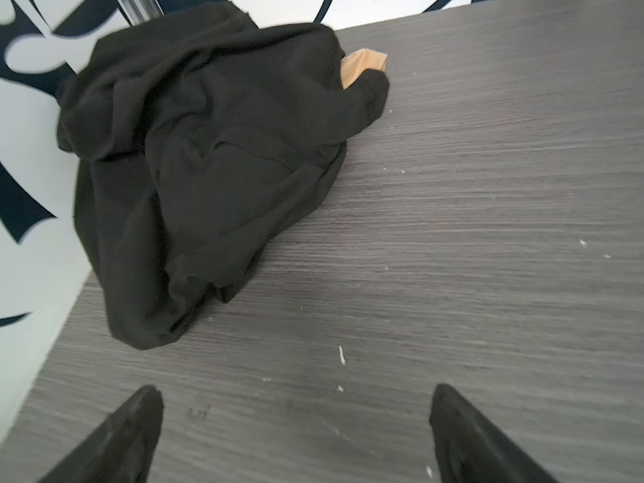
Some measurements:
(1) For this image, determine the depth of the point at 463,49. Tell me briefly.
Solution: Close to 32.3 centimeters.
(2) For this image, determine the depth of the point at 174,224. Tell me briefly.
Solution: Close to 21.8 centimeters.
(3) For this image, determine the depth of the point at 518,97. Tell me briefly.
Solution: Close to 27.5 centimeters.
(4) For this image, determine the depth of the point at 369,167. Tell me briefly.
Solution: Close to 26.8 centimeters.
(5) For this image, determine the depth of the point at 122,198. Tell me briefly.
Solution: Close to 23.3 centimeters.
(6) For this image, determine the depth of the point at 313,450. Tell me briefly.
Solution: Close to 17.2 centimeters.
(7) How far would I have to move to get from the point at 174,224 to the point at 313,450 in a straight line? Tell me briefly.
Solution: Straight line: 16.5 centimeters.
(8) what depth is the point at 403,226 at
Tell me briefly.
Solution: Approximately 23.3 centimeters.
